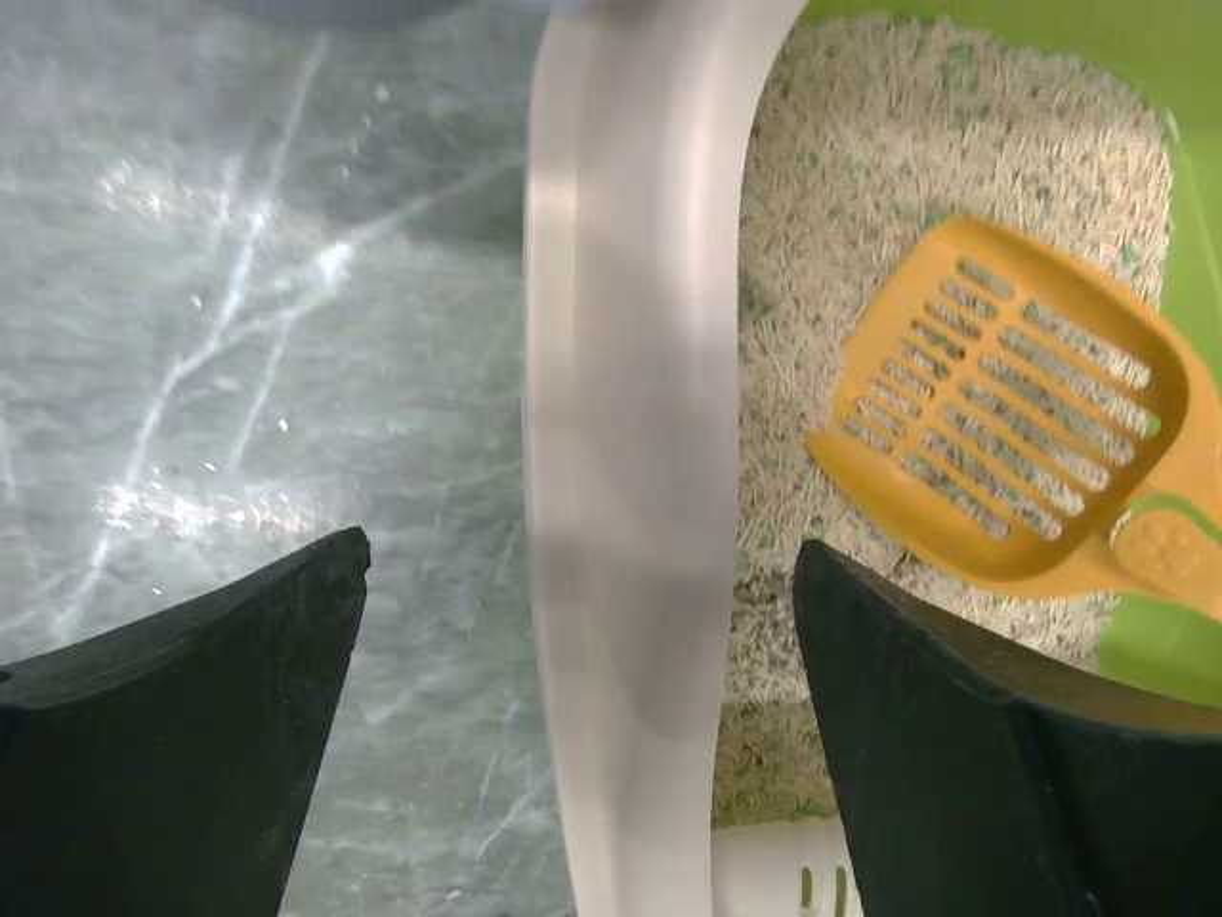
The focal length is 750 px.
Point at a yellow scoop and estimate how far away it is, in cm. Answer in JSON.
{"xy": [1016, 400], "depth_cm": 25.4}
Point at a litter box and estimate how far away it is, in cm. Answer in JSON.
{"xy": [646, 85], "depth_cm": 14.6}
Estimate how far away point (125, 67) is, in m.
0.239
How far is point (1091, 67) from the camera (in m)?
0.278
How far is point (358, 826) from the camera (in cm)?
29.9
